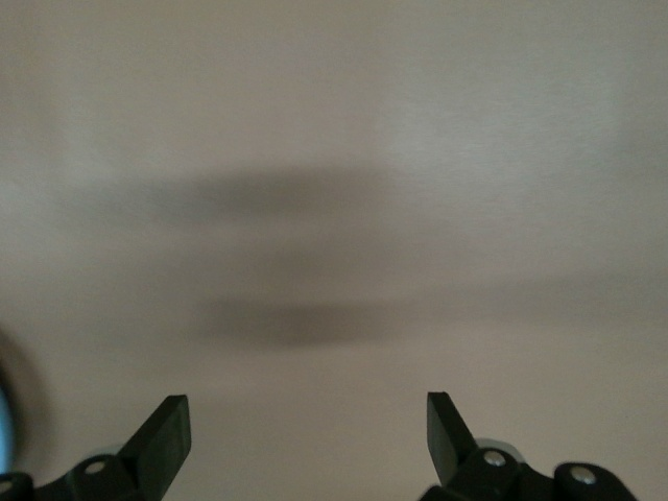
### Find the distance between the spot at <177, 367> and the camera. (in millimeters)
Maybe 300 mm.

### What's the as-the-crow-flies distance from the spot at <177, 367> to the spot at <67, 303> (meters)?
Approximately 0.10 m.

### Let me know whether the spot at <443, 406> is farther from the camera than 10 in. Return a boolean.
false

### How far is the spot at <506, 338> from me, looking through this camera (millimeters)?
I'd estimate 274 mm.

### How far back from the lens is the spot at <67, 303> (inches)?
It's 12 in away.

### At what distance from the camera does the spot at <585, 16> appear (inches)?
About 9 in from the camera.

